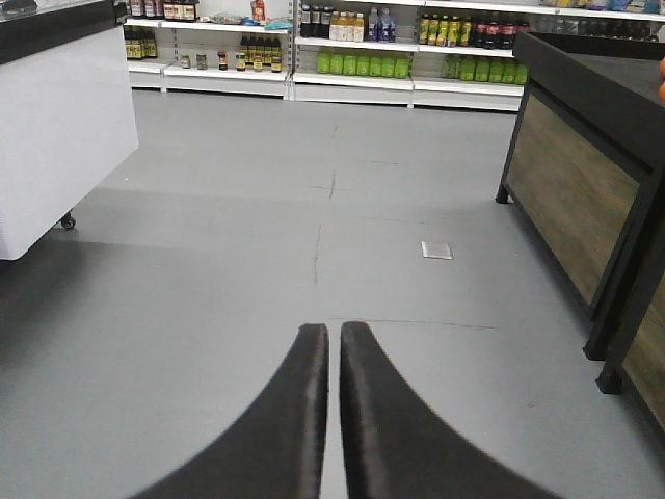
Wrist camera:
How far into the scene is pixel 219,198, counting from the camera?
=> It's about 235.3 centimetres away.
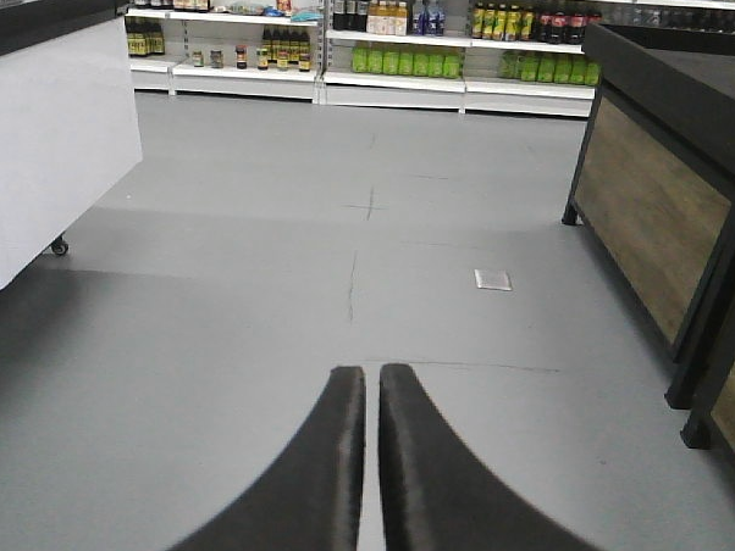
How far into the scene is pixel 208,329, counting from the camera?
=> It's about 171.6 centimetres away.
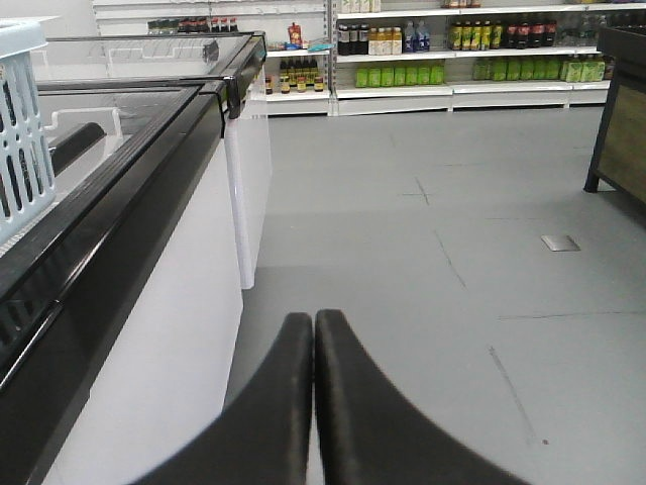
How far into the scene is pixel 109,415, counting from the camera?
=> It's about 42.8 centimetres away.
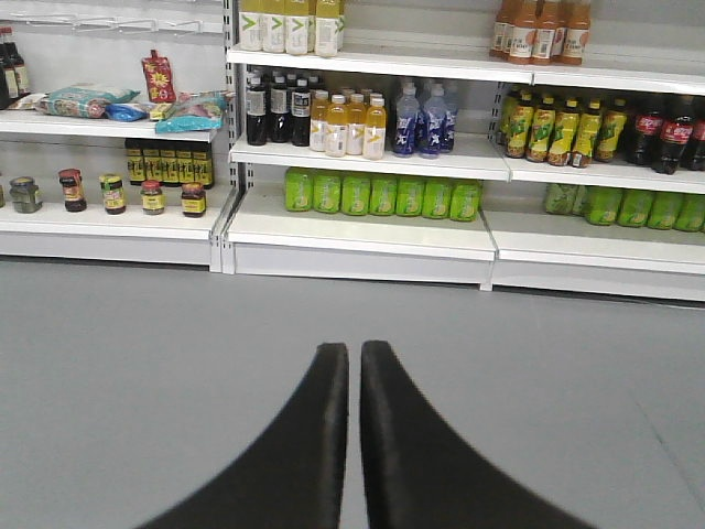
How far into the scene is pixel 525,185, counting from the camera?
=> It's about 204.2 centimetres away.
